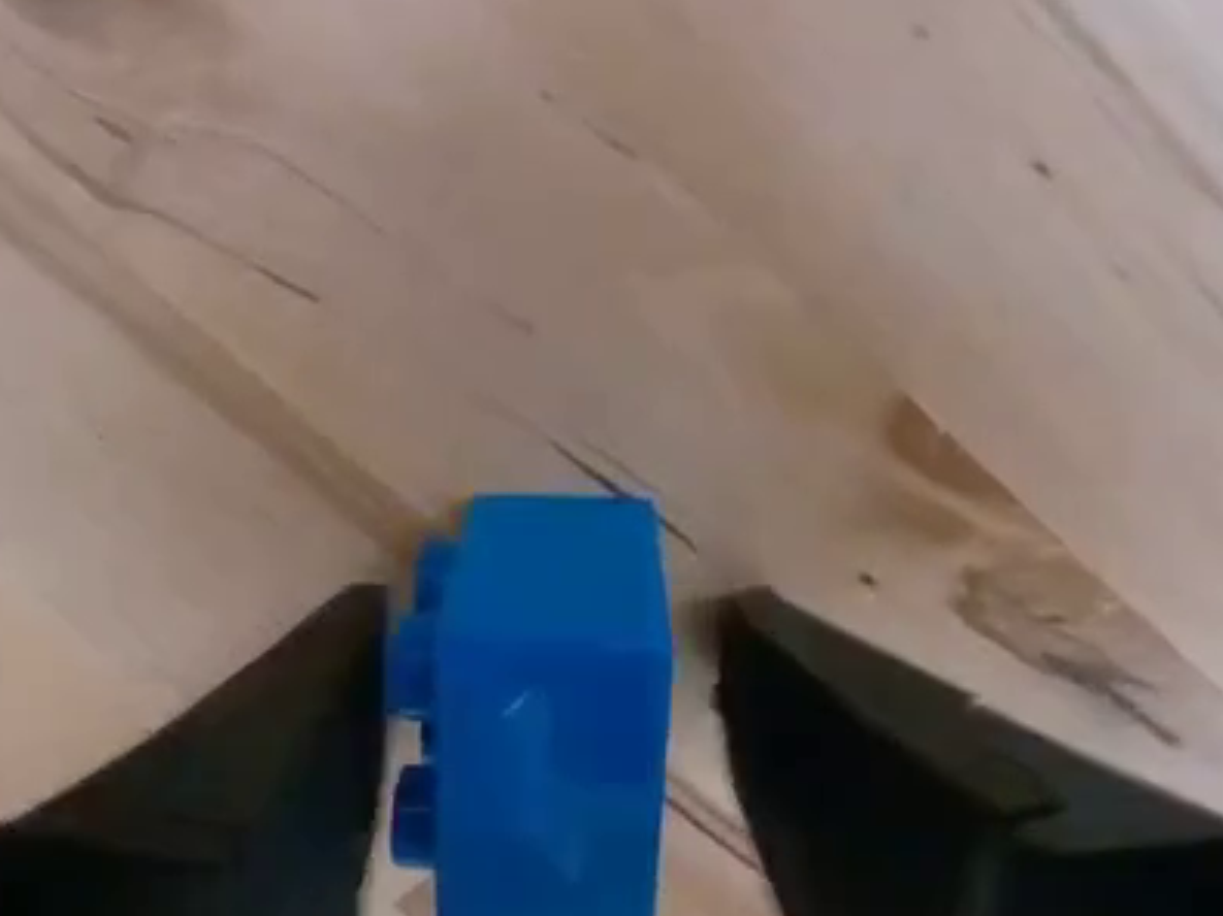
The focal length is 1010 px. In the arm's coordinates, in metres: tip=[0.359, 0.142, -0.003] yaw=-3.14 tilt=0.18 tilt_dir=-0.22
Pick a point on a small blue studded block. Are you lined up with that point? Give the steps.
Small blue studded block: pixel (540, 713)
Where the gripper would land: (565, 622)
Offset right in the image ≈ 0.000 m
Offset up in the image ≈ 0.003 m
Image right, in the arm's axes = (cos(yaw), sin(yaw)) = (cos(-3.14), sin(-3.14)) = (-1.000, -0.002)
Image up, in the arm's axes = (-sin(yaw), cos(yaw)) = (0.002, -1.000)
Move = offset right × image right + offset up × image up = 0.000 × (-1.000, -0.002) + 0.003 × (0.002, -1.000) = (0.000, -0.003) m
New position = tip + move = (0.359, 0.142) + (0.000, -0.003) = (0.359, 0.139) m
Length of the move = √(0.000² + (-0.003)²) = 0.003 m
Lined up (within 0.02 m)? 0.003 < 0.02, so yes
